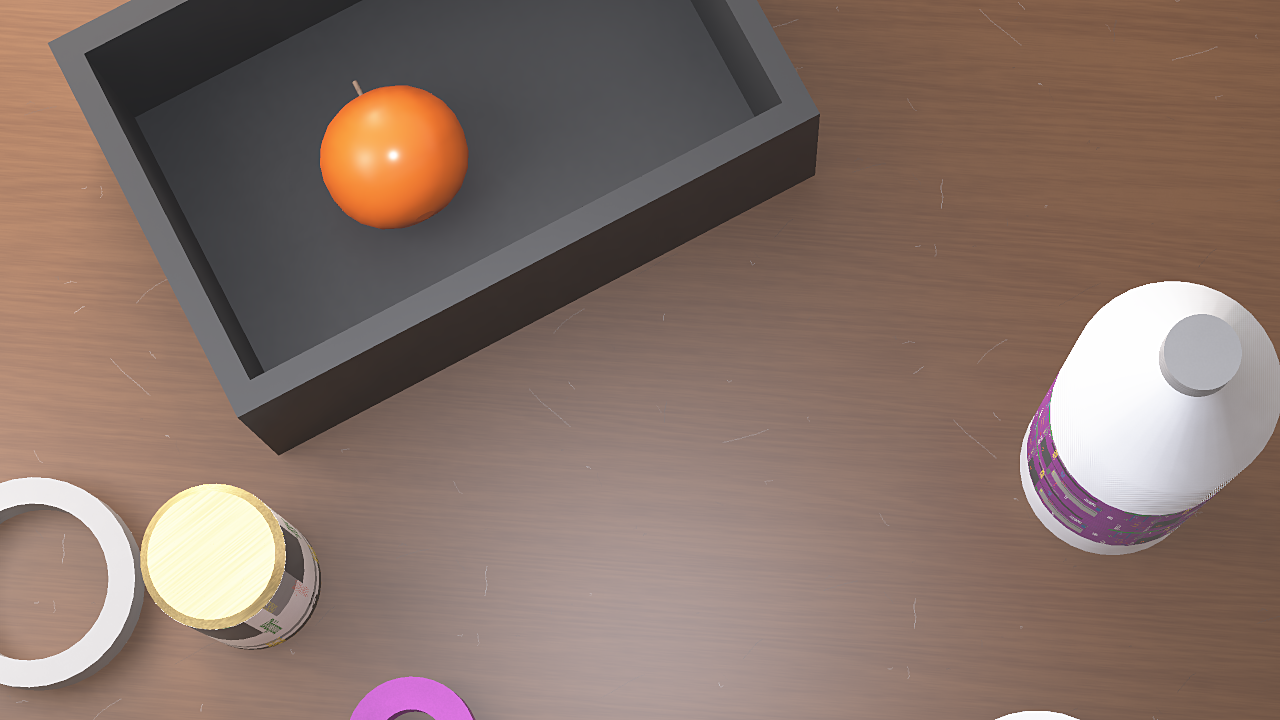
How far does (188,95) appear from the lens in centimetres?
152.3

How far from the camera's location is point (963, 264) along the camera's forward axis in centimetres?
149.6

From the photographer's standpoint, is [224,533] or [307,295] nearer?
[224,533]

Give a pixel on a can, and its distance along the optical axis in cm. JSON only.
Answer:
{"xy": [230, 567], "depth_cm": 136.0}

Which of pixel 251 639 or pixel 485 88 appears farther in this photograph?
pixel 485 88

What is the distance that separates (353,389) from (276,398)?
0.07 meters

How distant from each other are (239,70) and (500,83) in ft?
0.43

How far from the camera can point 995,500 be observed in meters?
1.48

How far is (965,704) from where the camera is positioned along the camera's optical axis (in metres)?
1.46

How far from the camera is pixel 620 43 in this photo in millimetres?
1519

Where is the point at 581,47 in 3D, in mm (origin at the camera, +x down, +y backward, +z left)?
(-157, -1520, 29)

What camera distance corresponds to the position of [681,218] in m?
1.45

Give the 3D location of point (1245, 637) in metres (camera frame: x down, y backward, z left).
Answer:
(0.134, -1.459, -0.292)

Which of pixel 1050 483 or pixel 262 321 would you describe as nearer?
pixel 1050 483

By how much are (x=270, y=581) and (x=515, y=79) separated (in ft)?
1.00

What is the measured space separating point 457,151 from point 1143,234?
0.34 metres

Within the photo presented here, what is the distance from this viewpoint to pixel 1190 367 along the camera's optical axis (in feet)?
3.83

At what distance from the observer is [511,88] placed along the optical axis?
4.978 feet
